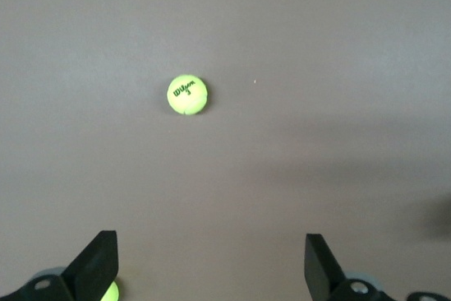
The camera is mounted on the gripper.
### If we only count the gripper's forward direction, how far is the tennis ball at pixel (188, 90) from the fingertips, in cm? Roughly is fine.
37

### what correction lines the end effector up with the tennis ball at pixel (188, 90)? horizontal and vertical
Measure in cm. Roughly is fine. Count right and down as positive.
[-6, -10]

